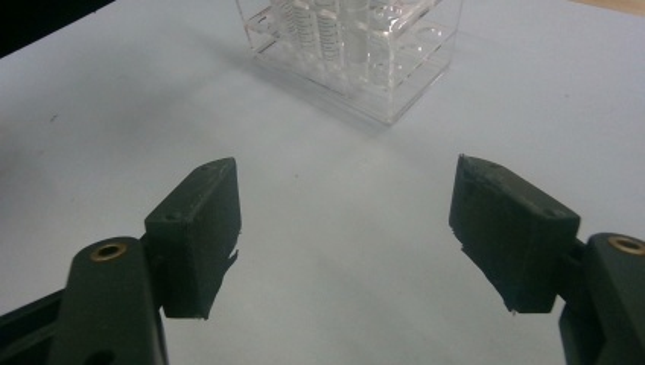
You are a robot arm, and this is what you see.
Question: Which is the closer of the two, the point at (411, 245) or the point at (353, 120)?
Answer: the point at (411, 245)

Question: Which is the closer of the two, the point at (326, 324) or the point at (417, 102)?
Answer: the point at (326, 324)

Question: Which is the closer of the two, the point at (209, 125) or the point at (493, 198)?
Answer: the point at (493, 198)

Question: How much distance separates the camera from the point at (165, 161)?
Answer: 24.2 centimeters

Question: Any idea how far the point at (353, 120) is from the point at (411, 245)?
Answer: 10.3 centimeters

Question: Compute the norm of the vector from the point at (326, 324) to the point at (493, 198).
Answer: 11.3 centimeters

